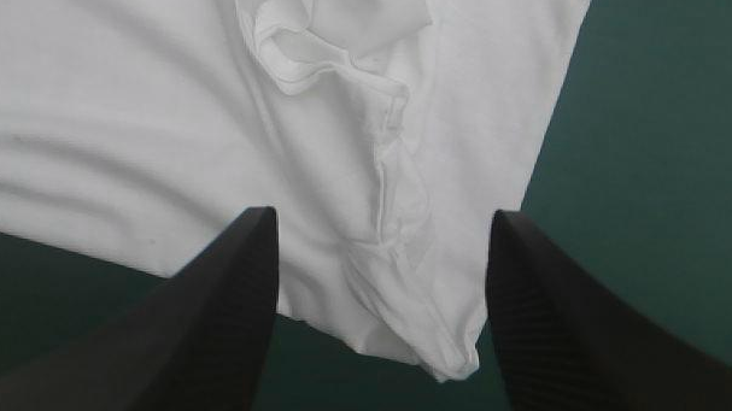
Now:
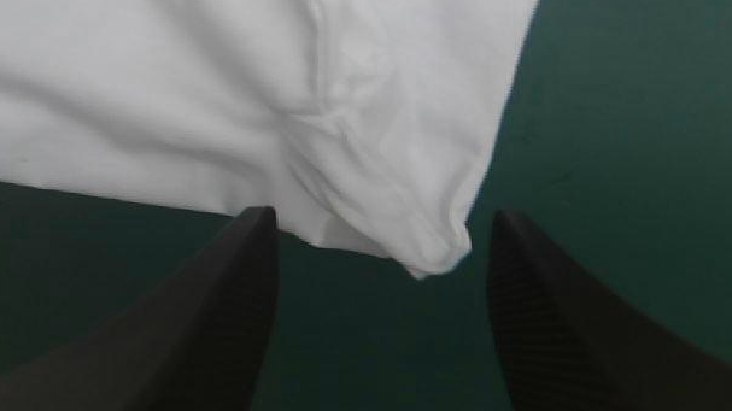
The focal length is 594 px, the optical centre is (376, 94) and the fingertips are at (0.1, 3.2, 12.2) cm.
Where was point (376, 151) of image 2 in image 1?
[415, 275]
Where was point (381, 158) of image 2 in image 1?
[418, 281]
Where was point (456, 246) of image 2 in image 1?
[469, 362]
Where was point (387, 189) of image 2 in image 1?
[422, 306]
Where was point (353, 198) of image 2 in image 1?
[397, 309]
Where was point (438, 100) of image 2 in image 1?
[458, 242]
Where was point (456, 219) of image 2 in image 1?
[469, 341]
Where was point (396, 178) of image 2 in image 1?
[428, 299]
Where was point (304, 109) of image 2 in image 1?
[366, 239]
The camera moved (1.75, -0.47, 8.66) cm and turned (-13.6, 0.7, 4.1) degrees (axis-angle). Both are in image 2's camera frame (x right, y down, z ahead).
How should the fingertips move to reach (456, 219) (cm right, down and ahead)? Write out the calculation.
Same point in image 1: (469, 341)
Lens distortion: small, but the shift is too small to rely on once the turn is undone
Estimated depth ≈ 21.9 cm
Right of the camera = (x - centre x) * depth / focal length = (456 - 376) * 21.9 / 594 = 2.9 cm
Down from the camera = (y - centre y) * depth / focal length = (219 - 94) * 21.9 / 594 = 4.6 cm
Offset = (right, down, depth) - fingertips = (2.9, 4.6, 21.9) - (0.1, 3.2, 12.2) = (2.8, 1.4, 9.7) cm
Is that point where the fingertips would close? no
